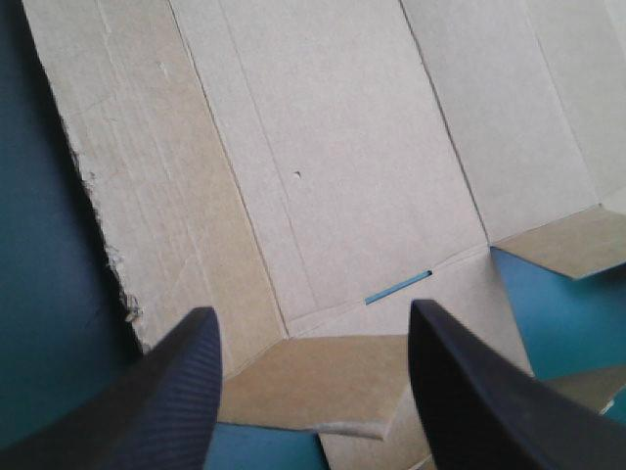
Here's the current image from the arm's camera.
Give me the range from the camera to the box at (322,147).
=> 323 mm
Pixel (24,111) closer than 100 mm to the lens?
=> no
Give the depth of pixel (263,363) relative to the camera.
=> 252 mm
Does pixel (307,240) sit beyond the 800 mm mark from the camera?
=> no
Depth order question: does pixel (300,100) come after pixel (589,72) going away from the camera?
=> no
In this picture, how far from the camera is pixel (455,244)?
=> 354 mm
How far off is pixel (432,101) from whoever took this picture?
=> 372 mm
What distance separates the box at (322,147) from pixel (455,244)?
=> 123 mm
